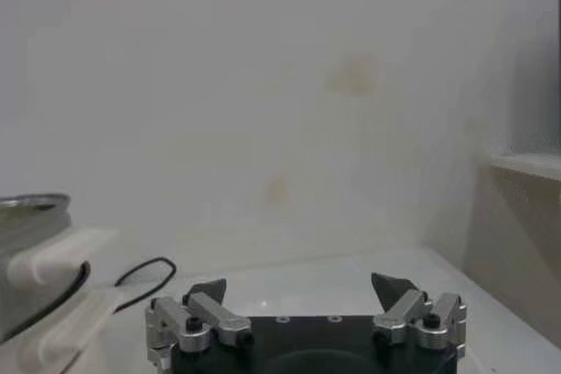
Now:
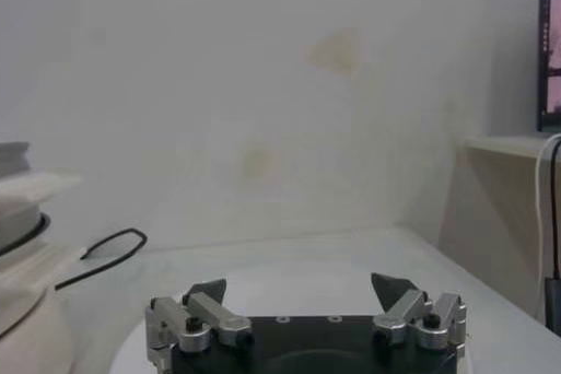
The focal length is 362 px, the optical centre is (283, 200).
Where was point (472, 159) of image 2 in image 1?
[496, 178]
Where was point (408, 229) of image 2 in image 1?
[432, 250]
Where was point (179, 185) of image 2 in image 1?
[205, 214]
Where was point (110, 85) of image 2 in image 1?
[138, 123]
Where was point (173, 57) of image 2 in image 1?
[196, 93]
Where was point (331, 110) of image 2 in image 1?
[351, 136]
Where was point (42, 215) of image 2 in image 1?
[82, 264]
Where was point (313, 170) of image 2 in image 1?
[334, 194]
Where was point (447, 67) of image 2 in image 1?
[466, 87]
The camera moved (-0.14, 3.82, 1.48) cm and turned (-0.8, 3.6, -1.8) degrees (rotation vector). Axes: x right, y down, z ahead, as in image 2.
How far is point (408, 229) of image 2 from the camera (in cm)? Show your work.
Same point in image 1: (432, 250)
Lens distortion: small
Without the rotation = (432, 250) rotated by (0.8, -3.6, 1.8) degrees = (404, 248)
Parallax in y = 248 - 229 = 19 px
Pixels from centre = 248 - 200 = 48 px
Depth = (focal length × move down - pixels from centre × move ahead) / parallax = (362 × 3.82 - 48 × 1.48) / 19 = (1382.84 - 71.04) / 19 = 1311.8 / 19 = 69.0 cm
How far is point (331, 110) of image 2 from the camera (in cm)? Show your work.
Same point in image 1: (351, 136)
Lens distortion: small
Without the rotation = (351, 136) rotated by (0.8, -3.6, 1.8) degrees = (330, 133)
Parallax in y = 133 - 110 = 23 px
Pixels from centre = 133 - 200 = -67 px
Depth = (focal length × move down - pixels from centre × move ahead) / parallax = (362 × 3.82 - (-67) × 1.48) / 23 = (1382.84 - (-99.16)) / 23 = 1482 / 23 = 64.4 cm
